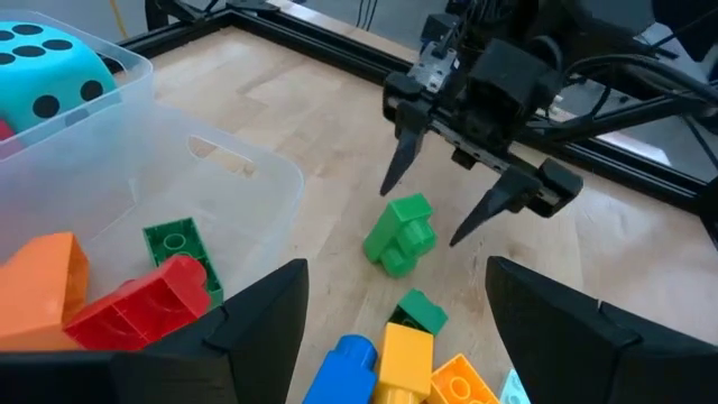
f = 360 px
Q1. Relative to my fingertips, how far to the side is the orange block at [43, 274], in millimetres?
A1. 187 millimetres left

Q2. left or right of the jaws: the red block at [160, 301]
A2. Left

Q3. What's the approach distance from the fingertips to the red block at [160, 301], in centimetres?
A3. About 6.7 centimetres

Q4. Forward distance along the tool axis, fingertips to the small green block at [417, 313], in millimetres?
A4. About 107 millimetres

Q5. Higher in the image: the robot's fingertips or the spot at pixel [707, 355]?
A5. The robot's fingertips

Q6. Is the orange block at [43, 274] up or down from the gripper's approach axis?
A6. Down

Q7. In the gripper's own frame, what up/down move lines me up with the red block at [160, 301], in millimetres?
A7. 58 millimetres down

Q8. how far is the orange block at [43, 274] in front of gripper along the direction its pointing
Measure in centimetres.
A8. About 7.7 centimetres

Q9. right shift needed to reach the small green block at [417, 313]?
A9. Yes

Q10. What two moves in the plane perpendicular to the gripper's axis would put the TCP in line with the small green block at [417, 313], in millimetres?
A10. 27 millimetres right, then 95 millimetres down

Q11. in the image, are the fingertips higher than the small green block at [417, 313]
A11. Yes

